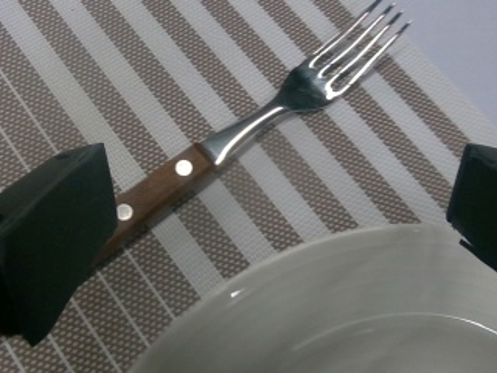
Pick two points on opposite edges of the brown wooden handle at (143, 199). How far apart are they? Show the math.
Physical span ~ 1.3 cm
Endpoints: (134, 187), (156, 215)
Span in the image = sqrt((156 - 134)**2 + (215 - 187)**2) = 36 px
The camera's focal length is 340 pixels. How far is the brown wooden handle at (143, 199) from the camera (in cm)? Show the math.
Distance from the camera = focal length * physical span / span in the image = 340 * 1.3 / 36 = 12.3 cm
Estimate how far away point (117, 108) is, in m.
0.14
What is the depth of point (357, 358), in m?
0.11
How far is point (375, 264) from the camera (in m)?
0.10
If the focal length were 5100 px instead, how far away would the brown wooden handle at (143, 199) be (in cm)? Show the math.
Distance from the camera = focal length * physical span / span in the image = 5100 * 1.3 / 36 = 184.2 cm
